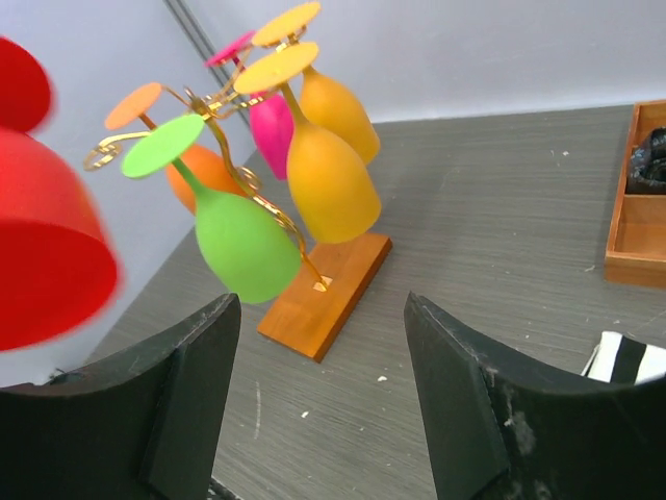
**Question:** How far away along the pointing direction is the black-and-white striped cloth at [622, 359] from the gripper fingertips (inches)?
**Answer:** 3 inches.

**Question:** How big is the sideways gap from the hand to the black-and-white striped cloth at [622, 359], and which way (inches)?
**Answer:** Right: 11 inches.

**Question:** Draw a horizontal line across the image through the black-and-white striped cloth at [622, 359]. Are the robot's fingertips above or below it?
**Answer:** Above.

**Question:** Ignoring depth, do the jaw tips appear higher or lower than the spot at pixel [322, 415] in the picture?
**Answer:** Higher.

